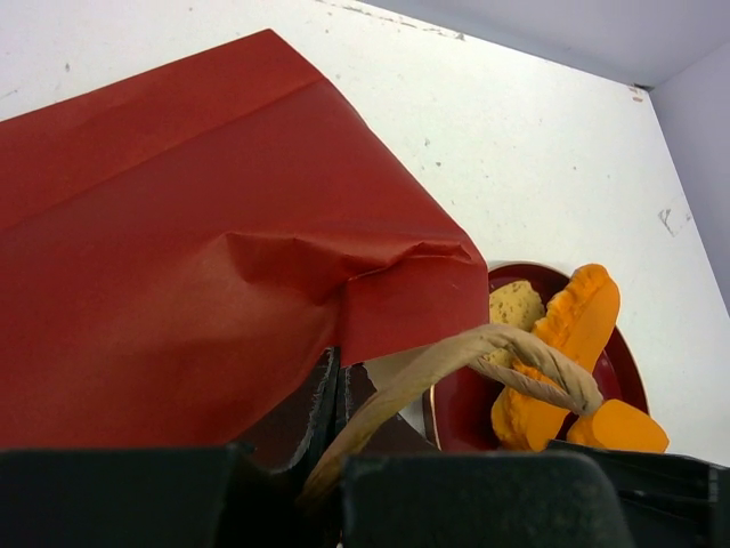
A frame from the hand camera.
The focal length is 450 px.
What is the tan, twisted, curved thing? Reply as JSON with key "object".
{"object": "twisted paper bag handle"}
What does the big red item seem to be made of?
Paper
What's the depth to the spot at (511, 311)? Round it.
~0.45 m
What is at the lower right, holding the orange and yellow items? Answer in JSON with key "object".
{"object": "dark red dish"}
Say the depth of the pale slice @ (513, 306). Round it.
~0.45 m
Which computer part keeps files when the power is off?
The storage drive
